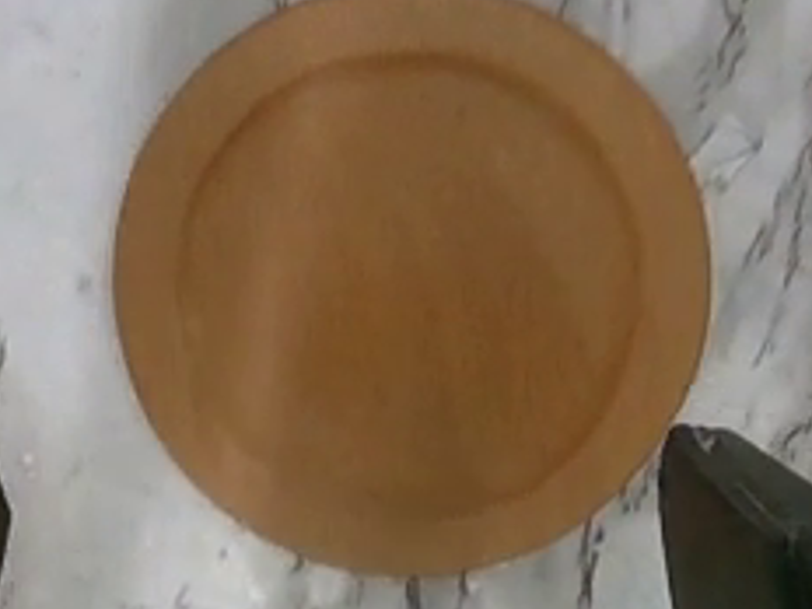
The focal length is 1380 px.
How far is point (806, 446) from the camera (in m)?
0.213
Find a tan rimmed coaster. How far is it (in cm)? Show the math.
Pixel: (418, 229)
Edge pixels: (117, 280), (708, 280)
Apparent size = 708 - 117 = 591 px
Real size: about 9.0 cm
Distance = focal length * real size / apparent size = 1380 * 9.0 / 591 = 21.0 cm
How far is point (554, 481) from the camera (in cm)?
21.2
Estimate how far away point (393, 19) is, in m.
0.203
